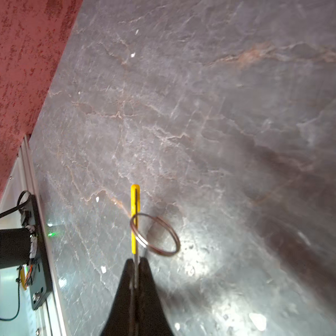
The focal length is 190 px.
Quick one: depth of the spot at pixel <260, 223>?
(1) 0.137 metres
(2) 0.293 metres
1
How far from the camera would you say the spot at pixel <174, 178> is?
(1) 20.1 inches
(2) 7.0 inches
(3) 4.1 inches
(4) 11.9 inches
2
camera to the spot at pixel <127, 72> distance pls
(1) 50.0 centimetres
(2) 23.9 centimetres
2
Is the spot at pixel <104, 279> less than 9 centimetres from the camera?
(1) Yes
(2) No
2
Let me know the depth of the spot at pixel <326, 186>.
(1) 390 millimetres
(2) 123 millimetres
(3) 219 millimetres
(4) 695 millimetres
2
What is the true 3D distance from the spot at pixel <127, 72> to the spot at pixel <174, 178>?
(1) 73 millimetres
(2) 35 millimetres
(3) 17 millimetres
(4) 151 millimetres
4
